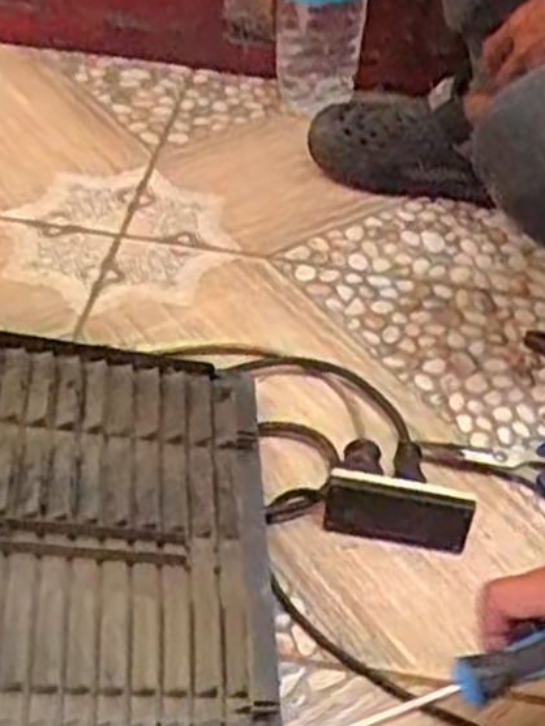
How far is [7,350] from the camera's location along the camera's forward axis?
27.51 inches

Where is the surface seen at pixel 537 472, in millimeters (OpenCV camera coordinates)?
(201, 82, 748)

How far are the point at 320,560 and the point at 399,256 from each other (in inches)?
13.94

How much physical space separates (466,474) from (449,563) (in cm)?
8.0

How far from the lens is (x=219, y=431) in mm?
719

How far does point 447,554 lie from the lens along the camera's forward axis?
2.258 feet

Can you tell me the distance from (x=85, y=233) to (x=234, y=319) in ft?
0.57

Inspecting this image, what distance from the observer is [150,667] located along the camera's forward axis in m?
0.58

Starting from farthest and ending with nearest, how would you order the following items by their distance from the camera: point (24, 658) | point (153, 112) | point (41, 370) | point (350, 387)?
point (153, 112) → point (350, 387) → point (41, 370) → point (24, 658)

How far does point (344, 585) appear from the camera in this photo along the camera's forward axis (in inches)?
26.41

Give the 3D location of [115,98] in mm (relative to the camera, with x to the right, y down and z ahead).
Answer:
(-171, -288, 1131)

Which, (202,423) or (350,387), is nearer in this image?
(202,423)

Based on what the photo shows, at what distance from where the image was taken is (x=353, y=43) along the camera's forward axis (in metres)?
1.08

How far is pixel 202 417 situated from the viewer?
723mm

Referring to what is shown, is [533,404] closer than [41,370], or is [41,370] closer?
[41,370]

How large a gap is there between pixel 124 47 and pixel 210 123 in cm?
23.8

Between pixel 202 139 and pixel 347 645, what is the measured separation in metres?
0.61

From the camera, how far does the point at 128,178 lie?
1.02m

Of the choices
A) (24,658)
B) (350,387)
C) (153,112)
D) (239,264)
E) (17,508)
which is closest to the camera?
(24,658)

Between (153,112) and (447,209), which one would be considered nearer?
(447,209)

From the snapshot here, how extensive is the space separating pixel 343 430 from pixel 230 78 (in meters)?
0.51

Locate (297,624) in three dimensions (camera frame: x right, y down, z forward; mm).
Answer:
(17, 170, 642)

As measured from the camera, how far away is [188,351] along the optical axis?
81.1cm
